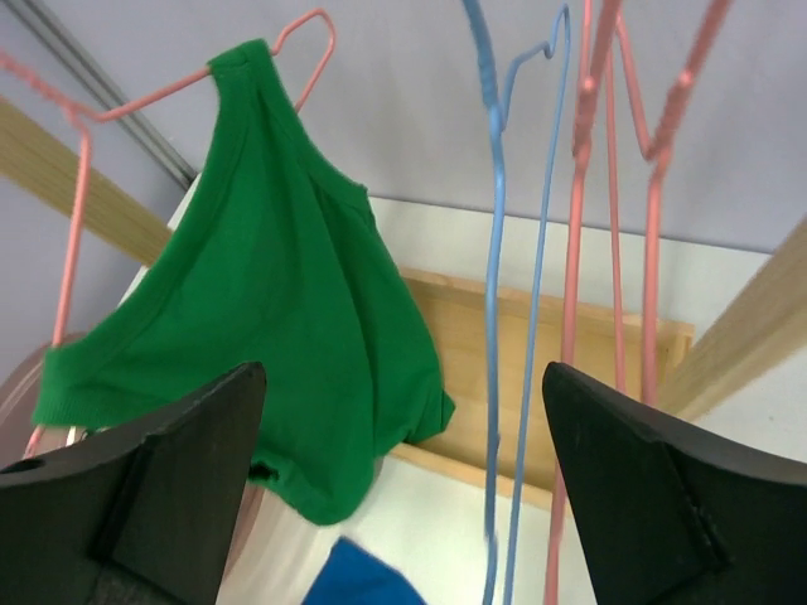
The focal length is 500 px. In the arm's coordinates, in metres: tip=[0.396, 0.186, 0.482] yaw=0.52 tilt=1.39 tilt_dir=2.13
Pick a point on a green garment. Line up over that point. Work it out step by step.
Green garment: pixel (275, 274)
Where the gripper would land: (502, 525)
Gap right in the picture ≈ -0.141 m
Gap up in the picture ≈ 0.157 m
Picture right, in the arm's axes = (cos(yaw), sin(yaw)) = (cos(0.52), sin(0.52)) = (0.868, 0.497)
Picture up, in the arm's axes = (-sin(yaw), cos(yaw)) = (-0.497, 0.868)
Move = gap right * picture right + gap up * picture up = -0.141 * (0.868, 0.497) + 0.157 * (-0.497, 0.868) = (-0.200, 0.066) m
Goal = tip + move = (0.396, 0.186) + (-0.200, 0.066) = (0.196, 0.252) m
Distance to move = sqrt((-0.200)^2 + 0.066^2) = 0.211 m
Lined up before the move (within 0.02 m)? 0.211 >= 0.02, so no
